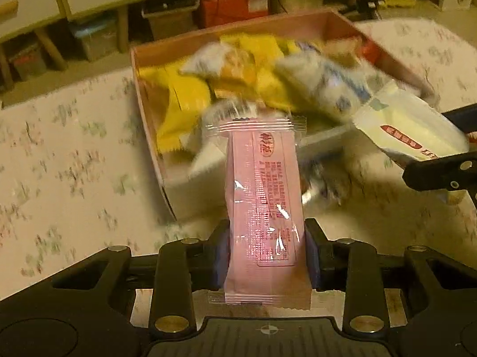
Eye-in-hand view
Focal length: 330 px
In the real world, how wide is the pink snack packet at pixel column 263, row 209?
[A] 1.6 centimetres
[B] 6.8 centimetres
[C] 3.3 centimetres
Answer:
[C]
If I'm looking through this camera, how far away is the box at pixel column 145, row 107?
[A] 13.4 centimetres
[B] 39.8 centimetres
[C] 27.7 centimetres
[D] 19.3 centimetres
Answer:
[C]
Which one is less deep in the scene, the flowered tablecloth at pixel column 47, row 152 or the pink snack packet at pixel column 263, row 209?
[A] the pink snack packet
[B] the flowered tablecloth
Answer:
[A]
